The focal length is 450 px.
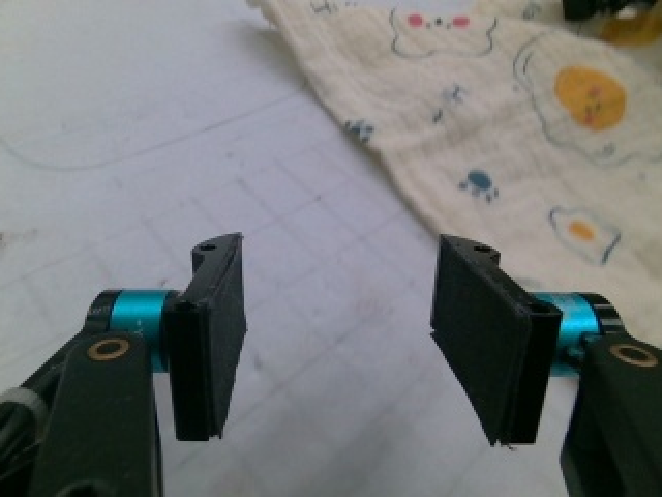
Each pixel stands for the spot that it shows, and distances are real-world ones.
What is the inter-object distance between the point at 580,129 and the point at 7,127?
10.19 inches

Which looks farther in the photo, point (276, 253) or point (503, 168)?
point (503, 168)

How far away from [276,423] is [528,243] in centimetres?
12.7

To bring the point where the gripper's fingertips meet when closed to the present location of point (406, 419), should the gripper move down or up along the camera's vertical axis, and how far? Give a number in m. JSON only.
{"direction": "down", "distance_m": 0.041}

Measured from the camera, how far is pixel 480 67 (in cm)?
23.9

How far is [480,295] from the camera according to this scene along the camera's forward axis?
0.084 m

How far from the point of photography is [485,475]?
0.399ft

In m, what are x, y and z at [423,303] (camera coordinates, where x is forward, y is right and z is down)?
(0.154, 0.031, 0.018)

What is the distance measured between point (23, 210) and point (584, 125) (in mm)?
252

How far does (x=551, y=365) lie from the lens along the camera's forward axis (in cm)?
7.2

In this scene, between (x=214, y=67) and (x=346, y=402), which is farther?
(x=214, y=67)

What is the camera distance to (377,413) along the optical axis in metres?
0.125

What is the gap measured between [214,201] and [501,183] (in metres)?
0.130

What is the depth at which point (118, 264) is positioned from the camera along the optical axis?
0.440 ft

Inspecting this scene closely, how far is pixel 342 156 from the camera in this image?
19.5cm

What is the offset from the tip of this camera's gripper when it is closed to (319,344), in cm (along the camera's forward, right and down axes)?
(2.1, -0.5, 2.3)

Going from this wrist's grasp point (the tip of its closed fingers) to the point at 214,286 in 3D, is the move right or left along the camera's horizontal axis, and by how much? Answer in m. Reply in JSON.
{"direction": "left", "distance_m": 0.021}

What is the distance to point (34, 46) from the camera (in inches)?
7.73

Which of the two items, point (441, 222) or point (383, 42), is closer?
point (441, 222)

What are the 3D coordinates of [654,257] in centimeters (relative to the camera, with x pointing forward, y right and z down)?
(20.0, 13.6, 0.4)

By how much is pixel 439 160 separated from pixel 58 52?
0.603 ft

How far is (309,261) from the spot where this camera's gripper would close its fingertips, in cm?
4.1

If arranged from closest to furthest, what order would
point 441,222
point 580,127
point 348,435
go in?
point 348,435 < point 441,222 < point 580,127

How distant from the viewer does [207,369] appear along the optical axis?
2.79 inches

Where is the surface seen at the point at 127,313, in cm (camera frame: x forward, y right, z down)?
(7.5, -3.5, 1.1)

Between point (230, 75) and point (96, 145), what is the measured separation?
0.081 meters

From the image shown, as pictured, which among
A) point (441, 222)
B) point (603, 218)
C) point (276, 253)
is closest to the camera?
point (276, 253)
